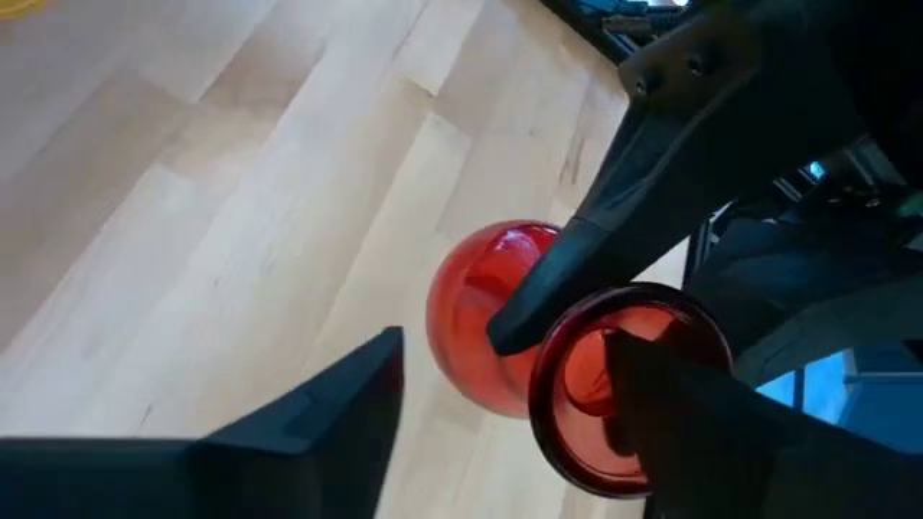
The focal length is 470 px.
(1) To center the red vase at pixel (545, 384) on the gripper's axis, what sideways and vertical motion is required? Tell me briefly.
Solution: Go 0.7 cm right and 0.3 cm down.
(2) From where this photo was taken, how far away is the red vase at pixel (545, 384)? Tell me briefly.
Solution: Its depth is about 10.0 cm.
